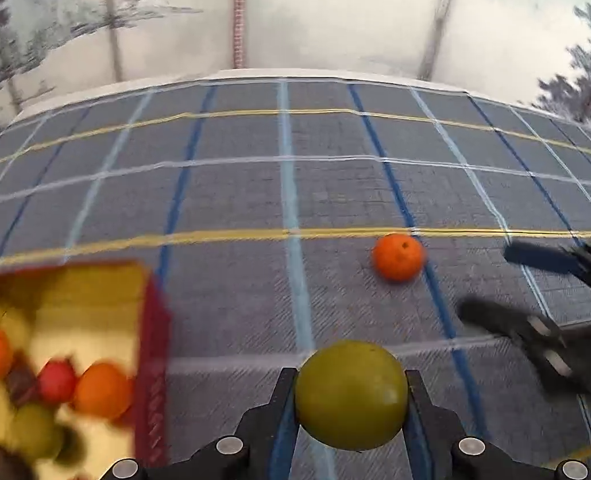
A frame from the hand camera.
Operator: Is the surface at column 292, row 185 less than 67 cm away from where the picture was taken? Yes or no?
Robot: Yes
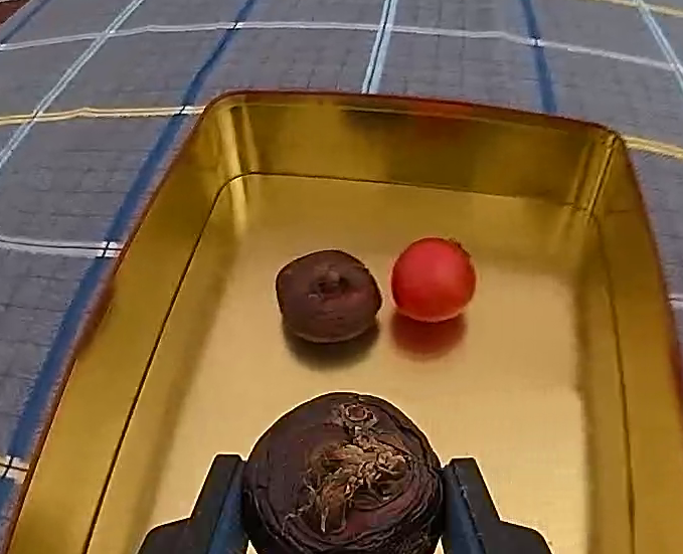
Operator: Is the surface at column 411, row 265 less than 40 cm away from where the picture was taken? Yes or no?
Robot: Yes
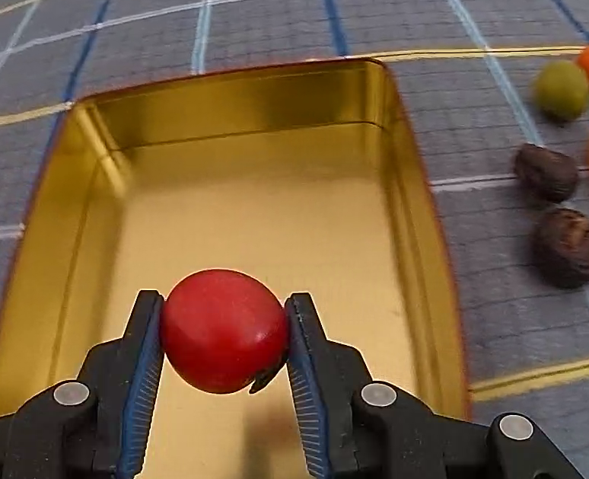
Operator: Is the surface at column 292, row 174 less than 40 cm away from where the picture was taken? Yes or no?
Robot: Yes
